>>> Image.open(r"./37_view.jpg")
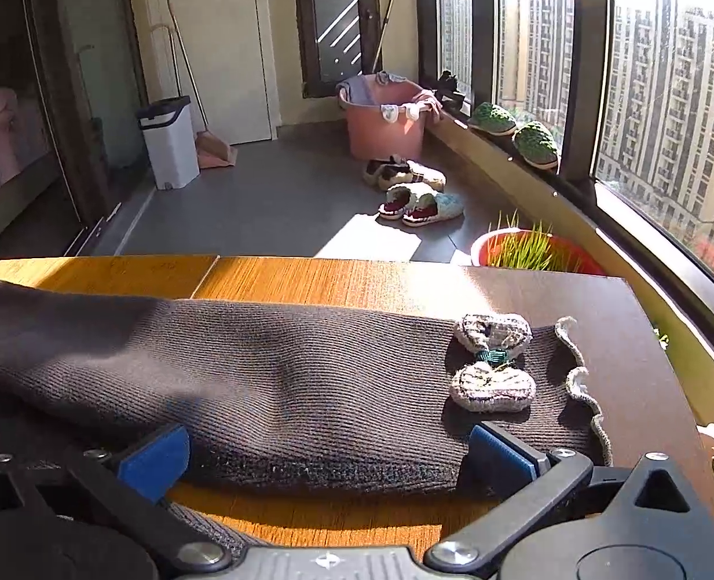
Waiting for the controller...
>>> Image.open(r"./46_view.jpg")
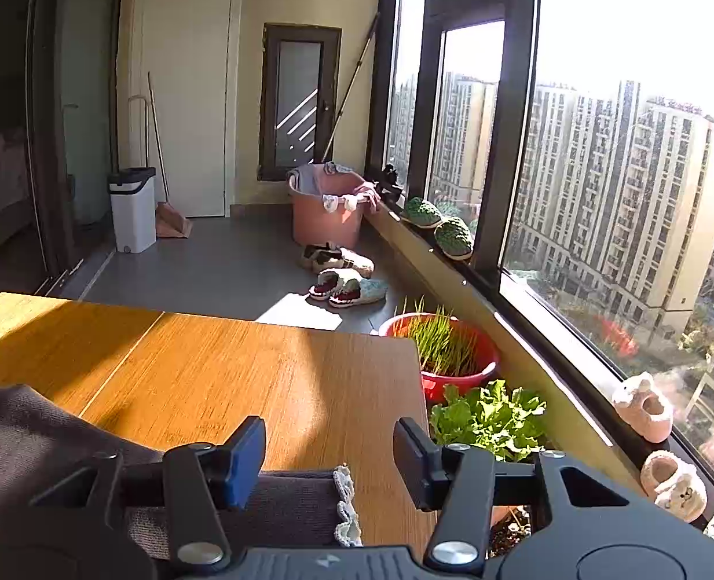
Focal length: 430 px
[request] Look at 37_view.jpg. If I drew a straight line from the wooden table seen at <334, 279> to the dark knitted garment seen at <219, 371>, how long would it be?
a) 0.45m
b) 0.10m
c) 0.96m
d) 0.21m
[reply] b)
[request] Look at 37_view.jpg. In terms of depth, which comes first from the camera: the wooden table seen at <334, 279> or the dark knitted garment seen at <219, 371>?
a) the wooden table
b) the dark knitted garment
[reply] b)
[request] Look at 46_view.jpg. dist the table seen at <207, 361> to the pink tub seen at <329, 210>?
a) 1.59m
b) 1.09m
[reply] a)
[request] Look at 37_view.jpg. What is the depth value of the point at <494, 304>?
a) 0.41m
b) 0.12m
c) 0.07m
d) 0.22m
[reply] d)
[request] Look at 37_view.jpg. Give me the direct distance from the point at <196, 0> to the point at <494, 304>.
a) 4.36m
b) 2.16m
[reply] b)
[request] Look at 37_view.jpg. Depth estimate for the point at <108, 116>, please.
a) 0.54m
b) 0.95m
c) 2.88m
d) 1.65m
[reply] d)
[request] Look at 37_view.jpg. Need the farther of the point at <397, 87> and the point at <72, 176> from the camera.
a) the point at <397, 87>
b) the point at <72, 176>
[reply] a)
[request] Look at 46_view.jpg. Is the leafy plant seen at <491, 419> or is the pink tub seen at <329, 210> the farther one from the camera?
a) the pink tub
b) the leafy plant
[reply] a)
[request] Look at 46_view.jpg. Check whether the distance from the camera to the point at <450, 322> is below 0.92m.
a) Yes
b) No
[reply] b)
